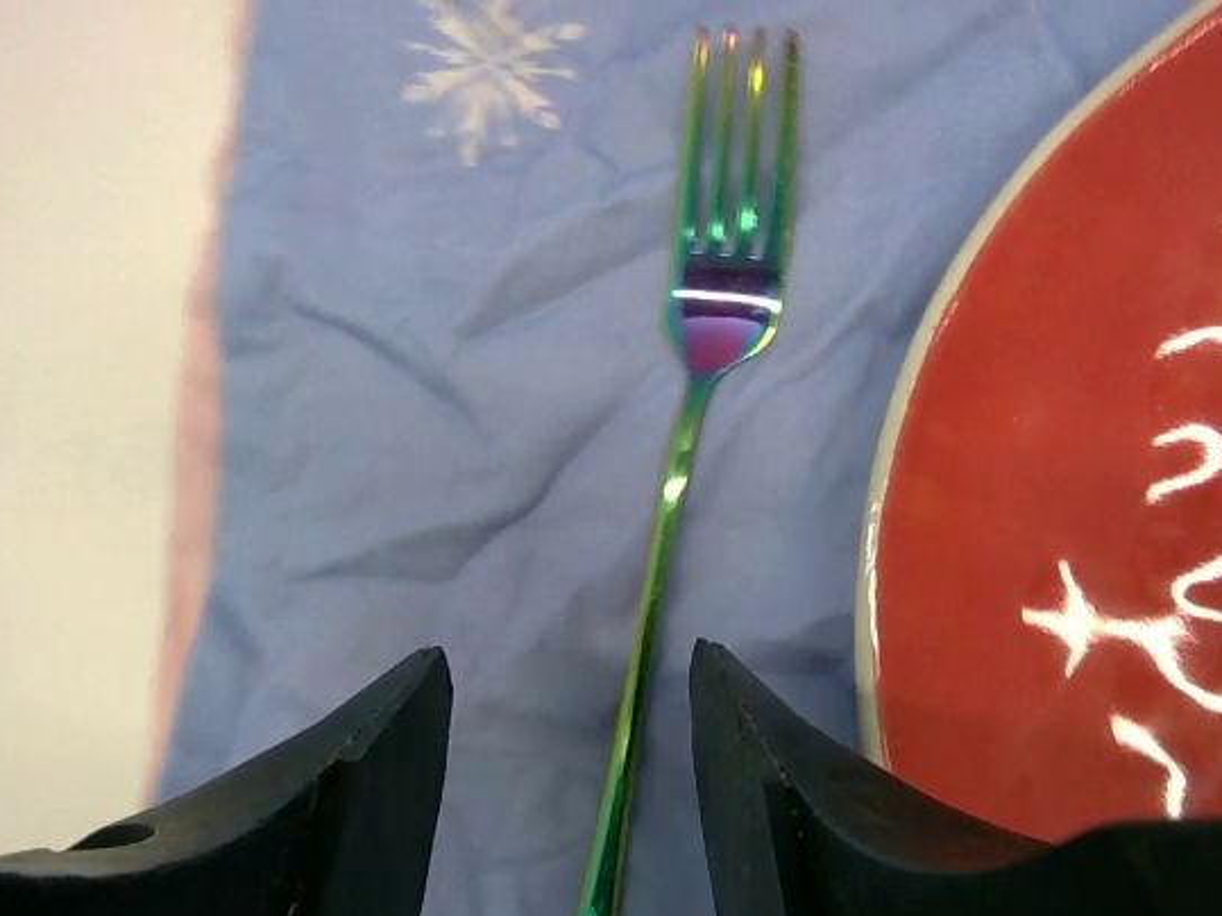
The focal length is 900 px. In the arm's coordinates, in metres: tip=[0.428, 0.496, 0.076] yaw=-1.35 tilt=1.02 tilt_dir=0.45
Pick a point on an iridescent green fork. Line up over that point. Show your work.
Iridescent green fork: pixel (669, 511)
Where the gripper would land: (633, 661)
Offset right in the image: about 0.009 m
Offset up in the image: about 0.030 m
Image right, in the arm's axes = (cos(yaw), sin(yaw)) = (cos(-1.35), sin(-1.35)) = (0.219, -0.976)
Image up, in the arm's axes = (-sin(yaw), cos(yaw)) = (0.976, 0.219)
Move = offset right * image right + offset up * image up = 0.009 * (0.219, -0.976) + 0.030 * (0.976, 0.219) = (0.031, -0.002) m
Target = tip + move = (0.428, 0.496) + (0.031, -0.002) = (0.459, 0.494) m
Distance to move = sqrt(0.031^2 + (-0.002)^2) = 0.031 m
Already lined up (within 0.02 m)? 0.031 >= 0.02, so no
